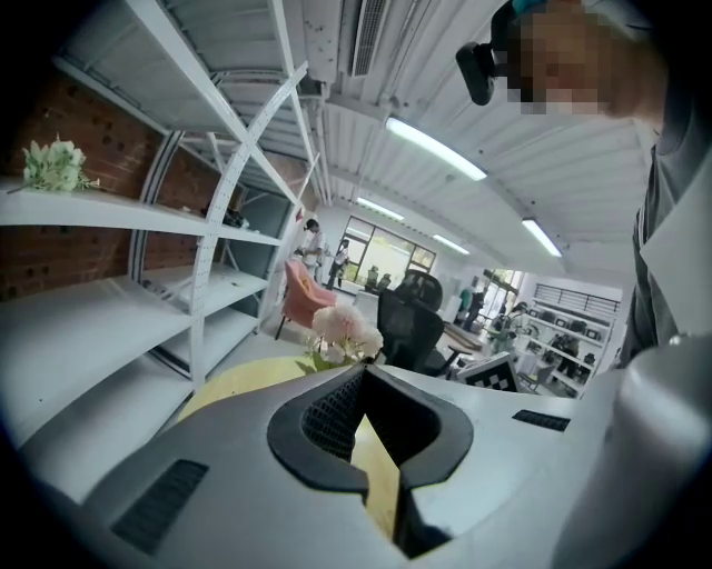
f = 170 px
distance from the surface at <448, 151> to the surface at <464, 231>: 10.0 feet
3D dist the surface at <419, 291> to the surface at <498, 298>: 19.0 feet
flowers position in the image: <343, 327>
